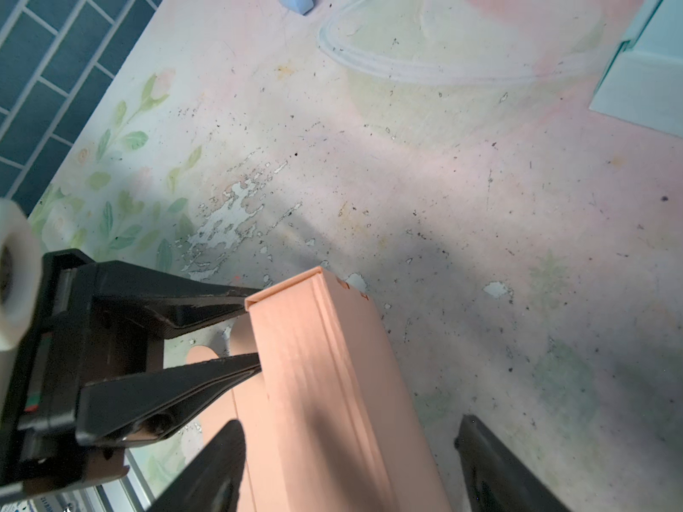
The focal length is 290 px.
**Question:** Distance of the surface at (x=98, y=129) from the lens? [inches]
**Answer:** Roughly 16.8 inches from the viewpoint.

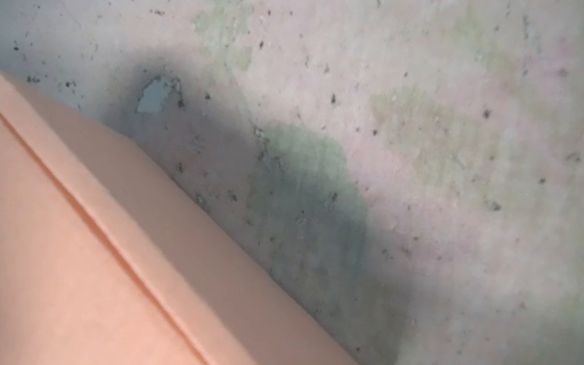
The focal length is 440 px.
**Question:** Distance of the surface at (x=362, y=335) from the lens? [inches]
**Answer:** Roughly 3.9 inches from the viewpoint.

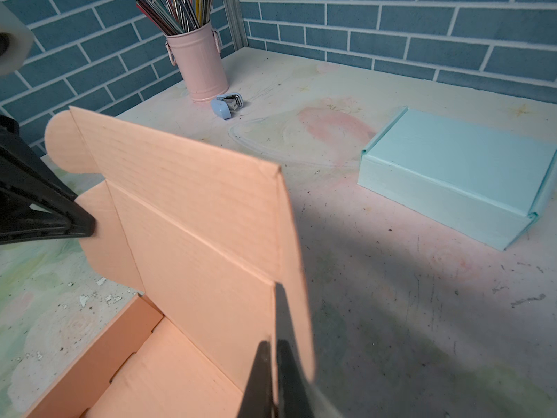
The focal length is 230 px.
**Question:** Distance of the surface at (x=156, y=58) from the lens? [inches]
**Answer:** Roughly 24.4 inches from the viewpoint.

